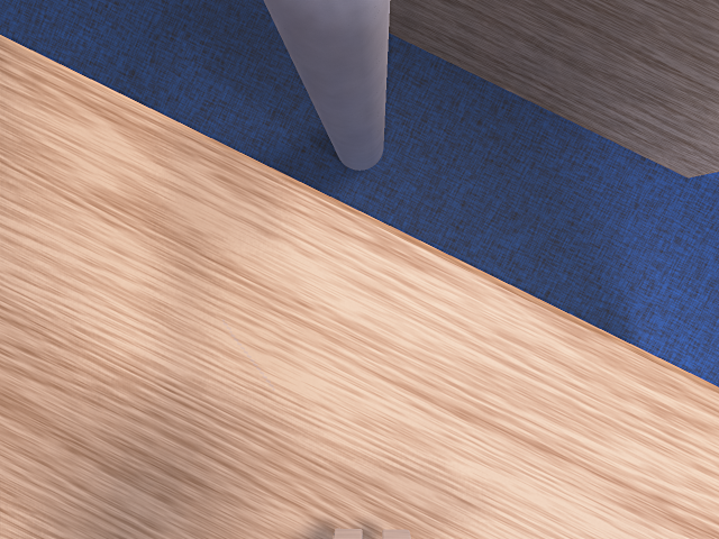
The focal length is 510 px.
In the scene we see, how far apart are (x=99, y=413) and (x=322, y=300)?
0.267 feet

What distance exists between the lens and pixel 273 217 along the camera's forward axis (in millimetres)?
159

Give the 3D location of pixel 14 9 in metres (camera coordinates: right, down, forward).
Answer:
(-0.661, -0.498, 0.974)

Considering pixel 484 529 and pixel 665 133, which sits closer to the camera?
pixel 484 529

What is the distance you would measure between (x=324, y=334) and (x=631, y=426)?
0.100 meters

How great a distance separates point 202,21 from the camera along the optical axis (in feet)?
3.153

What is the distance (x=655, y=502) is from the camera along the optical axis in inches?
6.25

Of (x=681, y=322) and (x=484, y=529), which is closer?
(x=484, y=529)

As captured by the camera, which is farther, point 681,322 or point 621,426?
point 681,322

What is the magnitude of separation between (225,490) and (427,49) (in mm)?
927

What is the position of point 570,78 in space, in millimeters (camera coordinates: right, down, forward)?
(326, -297, 788)

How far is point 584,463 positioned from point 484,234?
0.830 metres

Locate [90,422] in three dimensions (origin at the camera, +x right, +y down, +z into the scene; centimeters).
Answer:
(-8.7, 5.0, 16.5)

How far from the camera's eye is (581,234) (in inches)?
37.58

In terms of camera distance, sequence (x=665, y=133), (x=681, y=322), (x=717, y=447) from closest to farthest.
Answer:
(x=717, y=447) < (x=665, y=133) < (x=681, y=322)

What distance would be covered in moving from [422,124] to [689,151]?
1.462ft

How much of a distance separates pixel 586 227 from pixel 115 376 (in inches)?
37.18

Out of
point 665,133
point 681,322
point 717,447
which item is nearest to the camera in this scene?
point 717,447

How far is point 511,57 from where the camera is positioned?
81.4 centimetres

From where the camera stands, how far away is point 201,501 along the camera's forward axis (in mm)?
164

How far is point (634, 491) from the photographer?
159 mm

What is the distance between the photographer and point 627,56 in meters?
0.661

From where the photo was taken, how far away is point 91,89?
0.159 m
